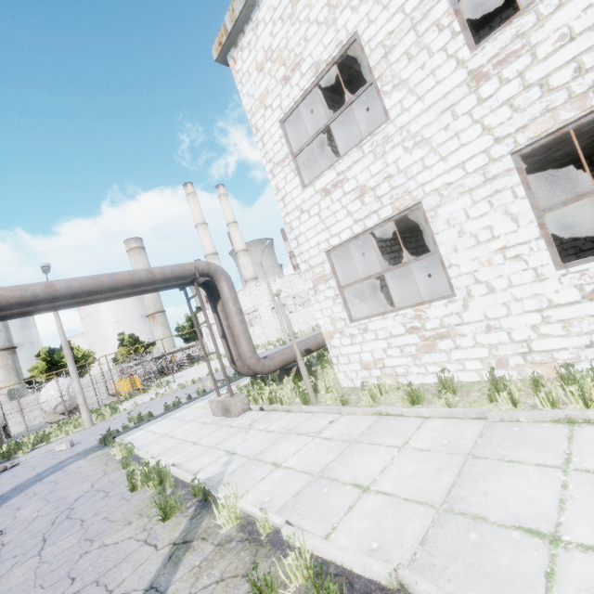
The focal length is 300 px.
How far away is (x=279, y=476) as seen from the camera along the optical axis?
507 cm

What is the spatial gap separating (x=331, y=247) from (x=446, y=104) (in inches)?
152

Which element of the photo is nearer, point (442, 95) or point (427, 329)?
point (442, 95)

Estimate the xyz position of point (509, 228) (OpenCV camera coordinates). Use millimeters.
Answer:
(3749, -1206, 5250)

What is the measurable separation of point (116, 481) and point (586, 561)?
9.01m

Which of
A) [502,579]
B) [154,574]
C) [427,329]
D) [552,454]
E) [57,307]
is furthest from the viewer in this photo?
[57,307]

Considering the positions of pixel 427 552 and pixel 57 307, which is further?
pixel 57 307

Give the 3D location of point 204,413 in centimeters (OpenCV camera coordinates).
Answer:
(-364, 459, 1170)

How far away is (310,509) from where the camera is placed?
13.1 feet

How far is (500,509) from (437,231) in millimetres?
4740

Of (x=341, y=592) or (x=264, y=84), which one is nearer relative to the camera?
(x=341, y=592)

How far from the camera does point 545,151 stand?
772 cm

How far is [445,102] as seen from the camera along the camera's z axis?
554 cm

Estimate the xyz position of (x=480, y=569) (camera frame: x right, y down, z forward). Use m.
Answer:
(1.54, 2.29, 2.50)

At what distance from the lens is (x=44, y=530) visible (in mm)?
6145

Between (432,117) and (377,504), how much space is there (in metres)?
6.57

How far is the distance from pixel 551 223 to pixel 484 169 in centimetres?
940

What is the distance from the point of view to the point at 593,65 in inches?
165

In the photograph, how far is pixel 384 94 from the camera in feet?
20.6

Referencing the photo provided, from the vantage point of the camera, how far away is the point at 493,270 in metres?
5.55

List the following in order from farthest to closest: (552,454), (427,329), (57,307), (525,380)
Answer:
(57,307)
(427,329)
(525,380)
(552,454)

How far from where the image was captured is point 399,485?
12.6 feet

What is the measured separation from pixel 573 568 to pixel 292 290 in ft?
126
